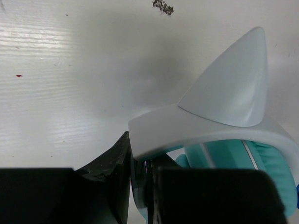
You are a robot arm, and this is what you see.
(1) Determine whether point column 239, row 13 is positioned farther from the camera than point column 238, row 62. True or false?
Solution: true
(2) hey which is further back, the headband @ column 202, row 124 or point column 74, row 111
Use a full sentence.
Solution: When the headband @ column 202, row 124 and point column 74, row 111 are compared by camera distance, the farther is point column 74, row 111.
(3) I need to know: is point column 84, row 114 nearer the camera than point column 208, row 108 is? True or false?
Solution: false
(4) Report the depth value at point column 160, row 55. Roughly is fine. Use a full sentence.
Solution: From where the picture was taken, point column 160, row 55 is about 26 centimeters away.
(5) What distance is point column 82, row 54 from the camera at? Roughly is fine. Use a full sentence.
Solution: From the viewpoint of this photo, point column 82, row 54 is 23 centimeters away.
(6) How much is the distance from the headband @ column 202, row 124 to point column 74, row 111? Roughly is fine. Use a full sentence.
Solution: A straight line from the headband @ column 202, row 124 to point column 74, row 111 would be 20 centimeters long.
